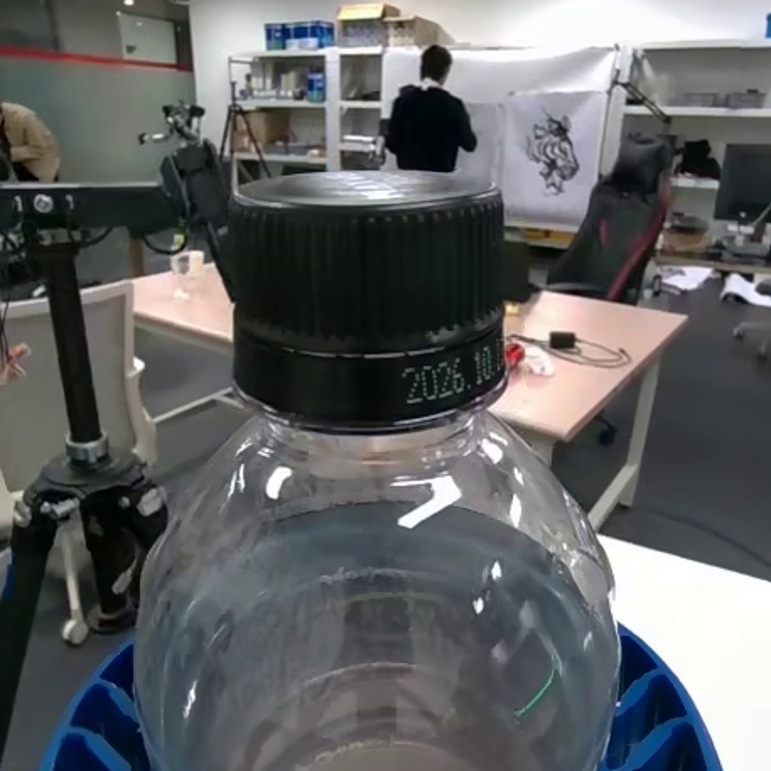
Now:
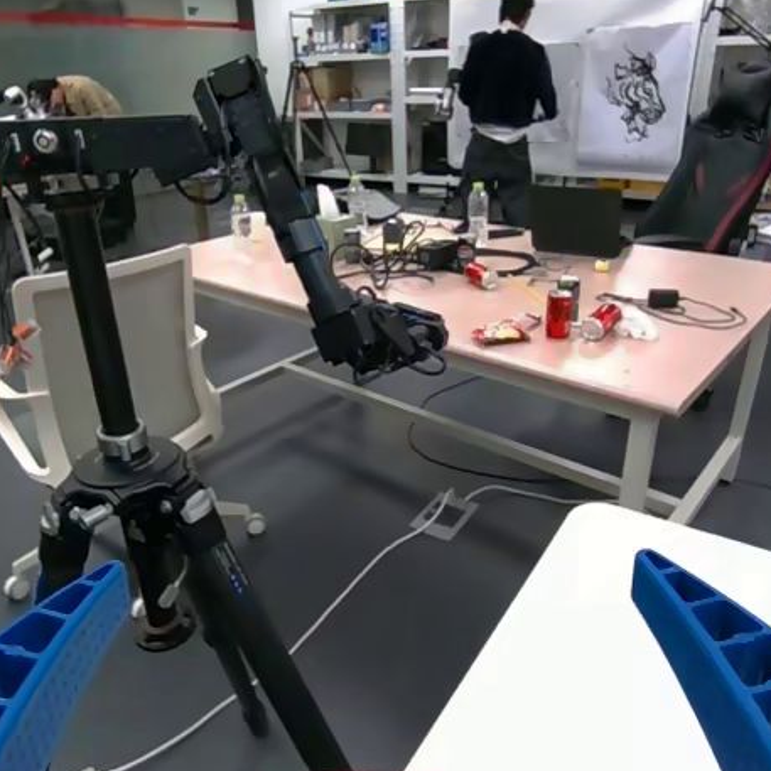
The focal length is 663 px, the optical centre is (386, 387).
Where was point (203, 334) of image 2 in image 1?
[141, 366]
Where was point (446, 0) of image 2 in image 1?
[379, 57]
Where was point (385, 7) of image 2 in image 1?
[322, 59]
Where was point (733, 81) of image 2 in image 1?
[627, 151]
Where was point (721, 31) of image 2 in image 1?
[627, 101]
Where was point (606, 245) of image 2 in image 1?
[517, 291]
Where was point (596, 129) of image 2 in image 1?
[517, 182]
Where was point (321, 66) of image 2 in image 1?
[258, 110]
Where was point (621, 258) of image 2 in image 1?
[530, 303]
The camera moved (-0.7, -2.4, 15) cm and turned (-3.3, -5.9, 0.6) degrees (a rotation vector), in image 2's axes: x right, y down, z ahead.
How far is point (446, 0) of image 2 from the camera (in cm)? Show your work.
Same point in image 1: (379, 57)
Lens distortion: small
Corrected for the turn = (379, 57) rotated by (3.3, 5.9, -0.6) degrees = (445, 6)
Parallax in y = 6 - 0 = 6 px, too small to triangulate
Estimated depth ~ 645.1 cm
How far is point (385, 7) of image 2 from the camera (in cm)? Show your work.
Same point in image 1: (322, 59)
Lens distortion: small
Corrected for the turn = (322, 59) rotated by (3.3, 5.9, -0.6) degrees = (386, 12)
Parallax in y = 12 - 7 = 5 px, too small to triangulate
Estimated depth ~ 673.5 cm
